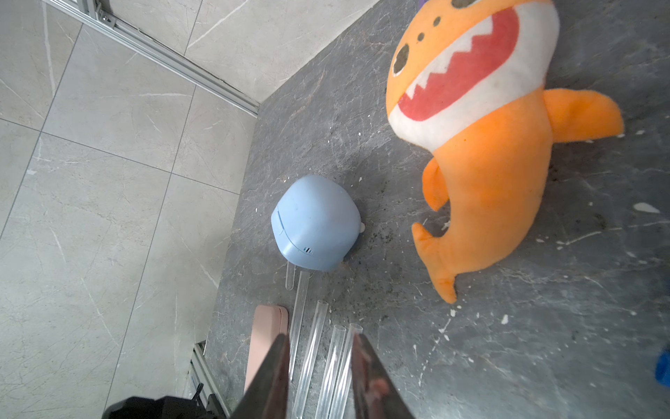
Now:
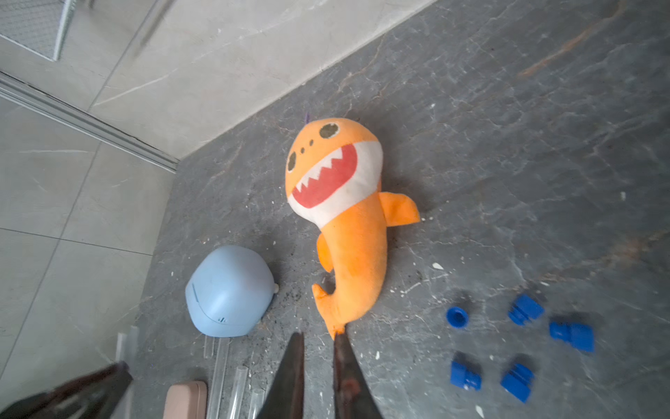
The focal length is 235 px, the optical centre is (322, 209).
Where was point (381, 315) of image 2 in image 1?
[517, 270]
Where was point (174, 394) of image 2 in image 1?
[260, 313]
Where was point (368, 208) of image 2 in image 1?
[528, 111]
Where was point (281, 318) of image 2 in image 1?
[367, 260]
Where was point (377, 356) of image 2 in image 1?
[504, 320]
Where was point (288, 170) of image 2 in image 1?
[394, 73]
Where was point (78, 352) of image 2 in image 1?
[189, 267]
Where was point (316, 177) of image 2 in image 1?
[443, 70]
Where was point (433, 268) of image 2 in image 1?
[636, 211]
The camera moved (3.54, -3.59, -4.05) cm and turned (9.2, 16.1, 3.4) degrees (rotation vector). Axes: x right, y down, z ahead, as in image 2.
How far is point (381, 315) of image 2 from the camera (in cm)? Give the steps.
Same point in image 1: (517, 270)
Lens distortion: small, but non-square pixels can throw off triangulation
Depth by eye ≈ 24.5 cm
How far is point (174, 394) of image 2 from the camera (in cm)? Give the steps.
Same point in image 1: (260, 313)
Lens distortion: small, but non-square pixels can throw off triangulation
Depth by eye ≈ 36.0 cm
